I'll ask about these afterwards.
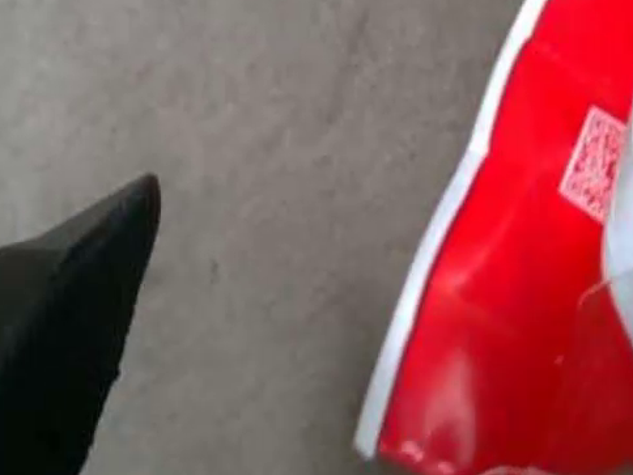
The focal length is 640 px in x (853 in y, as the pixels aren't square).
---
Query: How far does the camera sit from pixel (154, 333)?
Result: That's 20.6 cm.
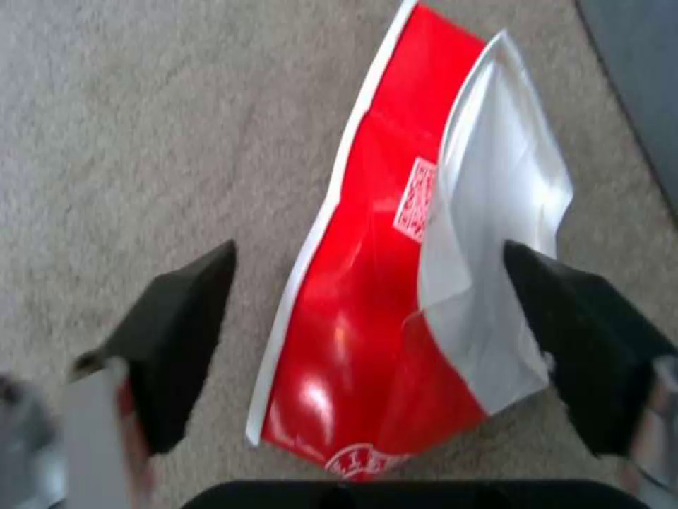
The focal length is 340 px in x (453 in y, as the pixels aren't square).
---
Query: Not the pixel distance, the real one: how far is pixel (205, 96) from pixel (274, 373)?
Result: About 11.2 cm, straight-line.
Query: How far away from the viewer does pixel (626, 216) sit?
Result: Pixel (626, 216) sits about 16.5 cm away.
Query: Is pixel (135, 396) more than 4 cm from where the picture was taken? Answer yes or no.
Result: Yes.
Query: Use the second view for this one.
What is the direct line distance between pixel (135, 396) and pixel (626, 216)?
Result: Straight line: 20.9 cm.
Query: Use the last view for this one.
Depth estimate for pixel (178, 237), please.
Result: Looks like 15.6 cm.
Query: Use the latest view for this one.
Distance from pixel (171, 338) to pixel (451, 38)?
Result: Roughly 14.9 cm in a straight line.
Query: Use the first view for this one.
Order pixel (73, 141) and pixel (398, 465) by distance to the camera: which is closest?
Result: Pixel (398, 465) is closer.
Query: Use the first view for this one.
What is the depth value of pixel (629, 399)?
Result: The camera is 15.8 cm from pixel (629, 399).
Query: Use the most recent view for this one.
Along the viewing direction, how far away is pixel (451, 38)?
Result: Depth: 15.7 cm.
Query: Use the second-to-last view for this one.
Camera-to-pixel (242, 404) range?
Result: About 19.8 cm from the camera.
